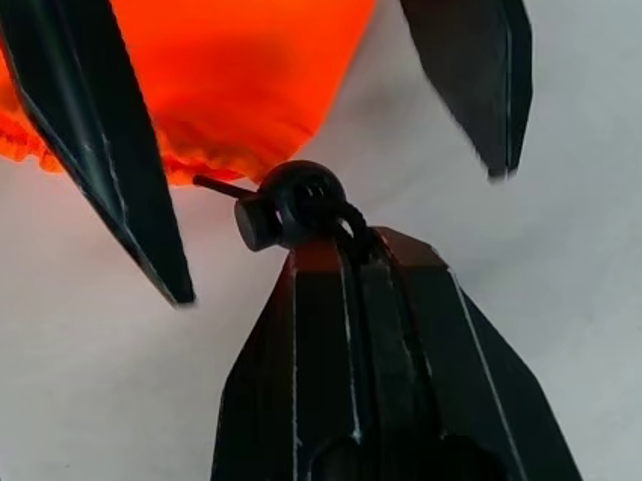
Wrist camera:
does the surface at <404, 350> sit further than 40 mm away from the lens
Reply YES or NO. YES
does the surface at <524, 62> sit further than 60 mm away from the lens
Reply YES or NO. YES
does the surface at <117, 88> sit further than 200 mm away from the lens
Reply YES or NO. NO
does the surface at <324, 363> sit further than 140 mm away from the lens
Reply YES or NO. NO
